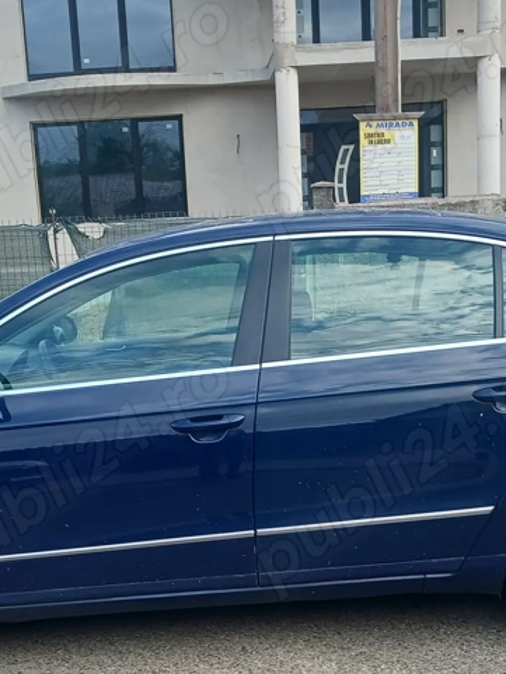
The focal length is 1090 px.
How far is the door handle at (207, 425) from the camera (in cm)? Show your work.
Edges: (170, 426), (244, 420)
Real span ≈ 23.0 cm
Apparent span = √((244 - 170)² + (426 - 420)²) = 74 px
Depth = focal length × real span / apparent span = 1090 × 23.0 / 74 = 338.8 cm
